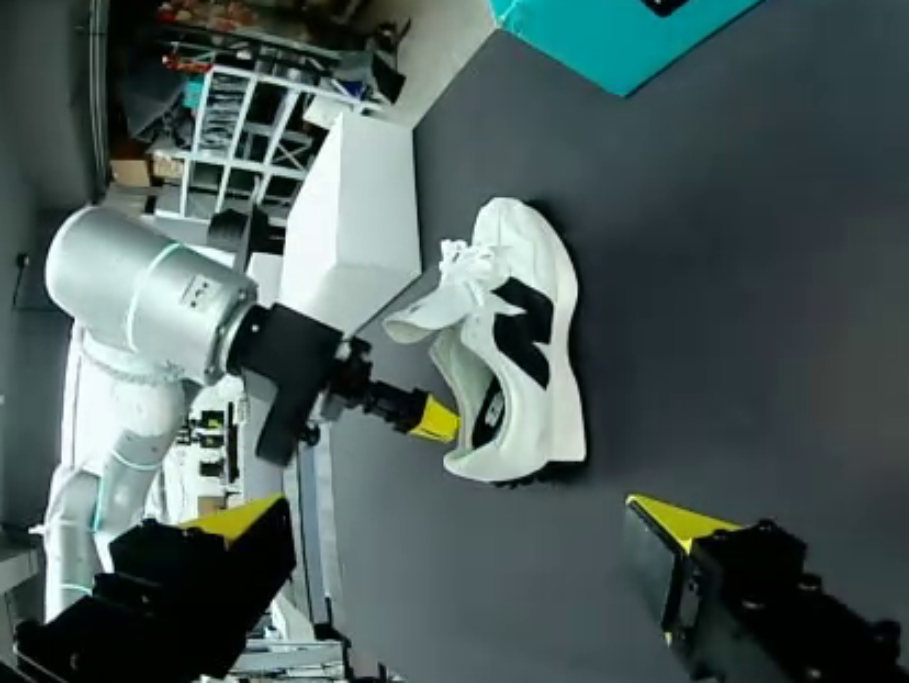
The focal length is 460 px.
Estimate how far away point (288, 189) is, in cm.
454.0
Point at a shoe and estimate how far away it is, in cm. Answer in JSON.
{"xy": [501, 306], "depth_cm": 40.7}
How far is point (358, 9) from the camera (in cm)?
443.9
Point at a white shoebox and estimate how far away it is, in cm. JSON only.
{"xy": [350, 240], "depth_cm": 64.5}
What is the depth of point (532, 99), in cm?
51.3
